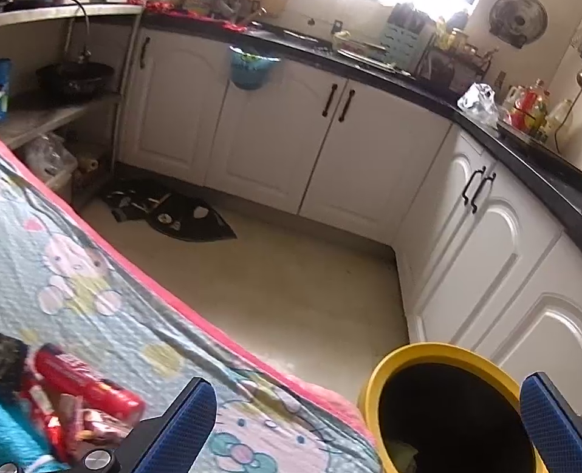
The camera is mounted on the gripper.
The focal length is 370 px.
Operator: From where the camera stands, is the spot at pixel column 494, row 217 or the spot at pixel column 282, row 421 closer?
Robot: The spot at pixel column 282, row 421.
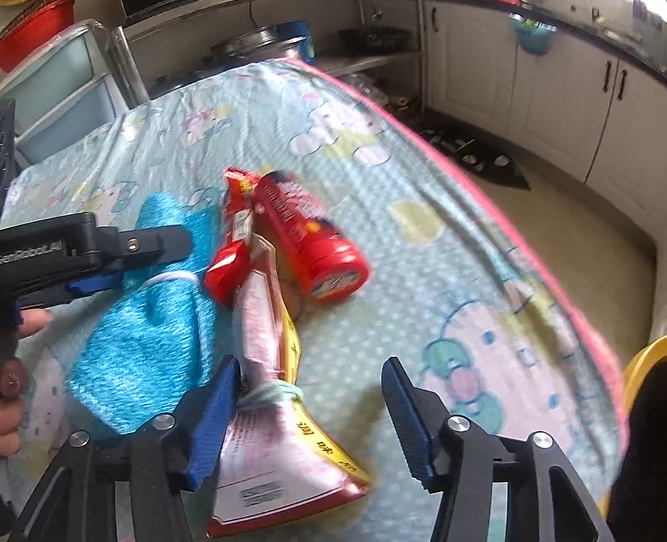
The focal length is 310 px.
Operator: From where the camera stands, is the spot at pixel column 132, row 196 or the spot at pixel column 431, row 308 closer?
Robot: The spot at pixel column 431, row 308.
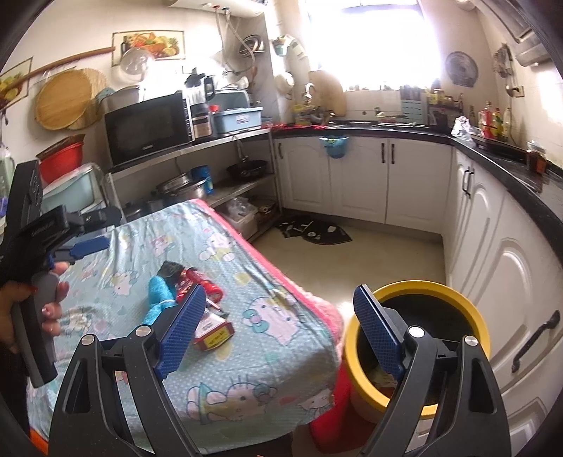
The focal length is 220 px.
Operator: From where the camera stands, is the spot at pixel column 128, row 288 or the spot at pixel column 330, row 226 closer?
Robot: The spot at pixel column 128, row 288.
